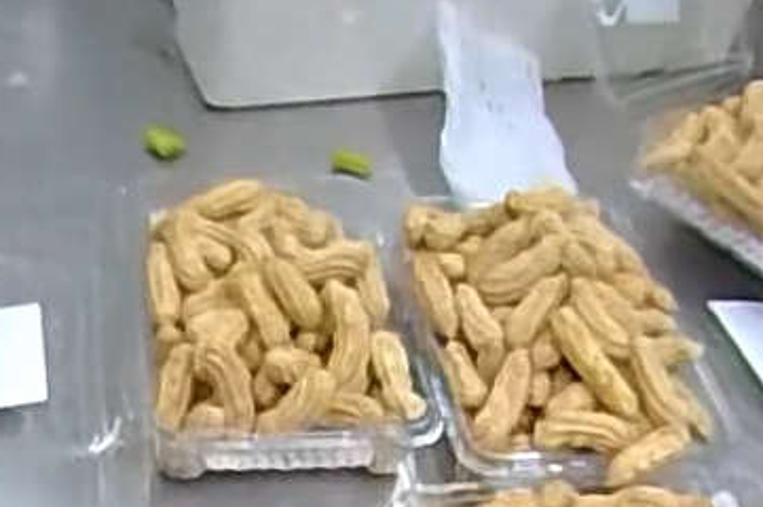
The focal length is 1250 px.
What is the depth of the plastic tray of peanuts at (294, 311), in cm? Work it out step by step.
Edges: (257, 179), (257, 471)
Real size ≈ 13.6 cm
Size in the image = 471 - 179 = 292 px
Distance from the camera = focal length * real size / size in the image = 1250 * 13.6 / 292 = 58.2 cm
